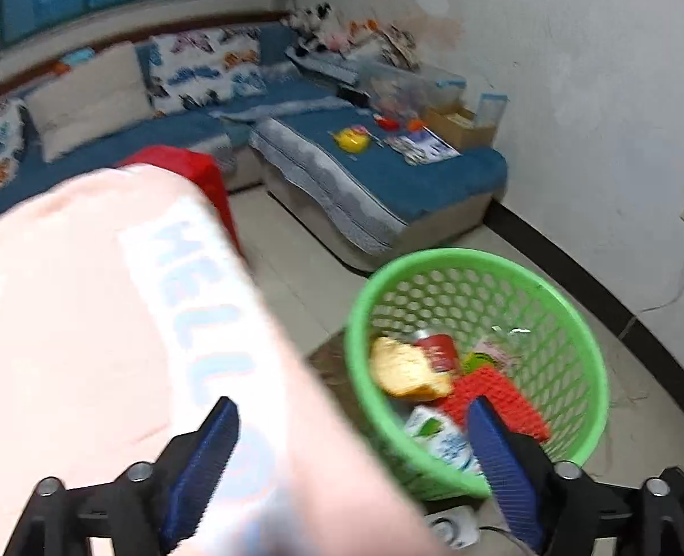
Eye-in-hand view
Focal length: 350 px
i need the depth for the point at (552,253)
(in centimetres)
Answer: 132.2 cm
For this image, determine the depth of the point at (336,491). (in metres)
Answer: 0.174 m
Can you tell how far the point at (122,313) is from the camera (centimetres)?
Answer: 24.4 cm
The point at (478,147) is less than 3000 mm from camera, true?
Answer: yes
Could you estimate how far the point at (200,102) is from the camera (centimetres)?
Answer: 146.9 cm
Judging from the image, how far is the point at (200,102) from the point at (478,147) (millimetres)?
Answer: 1296 mm
